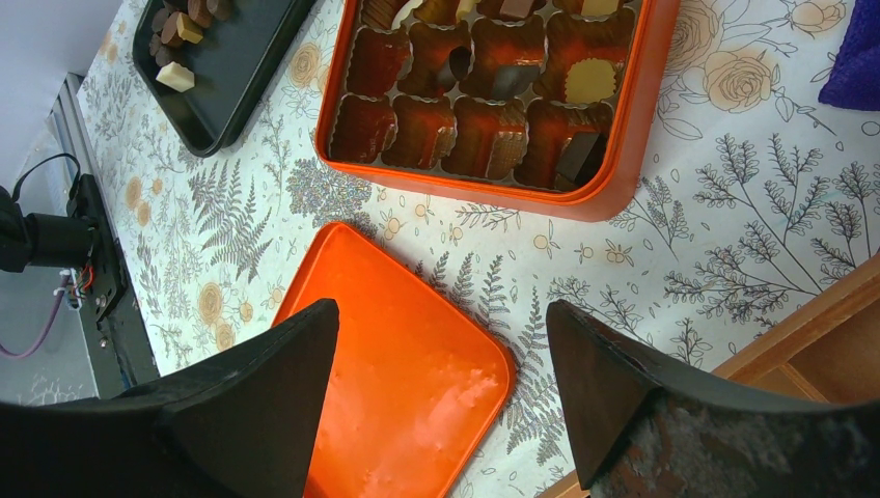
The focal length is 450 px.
[request] How far does the arm still need to advance before the fingertips are even with the purple cloth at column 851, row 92? Report lengths in mm.
[reply] Something like 83 mm.
[request] What is the distance between the camera and the orange tin at column 419, row 135? Report lengths in mm.
[reply] Maybe 284 mm.
[request] Is the closest approach of the TCP's axis to the orange tin at column 419, row 135 within 20 mm?
[reply] No.
[request] What lateral correction lines the TCP up with the purple cloth? Report lengths in mm.
[reply] Roughly 164 mm to the right for the purple cloth.
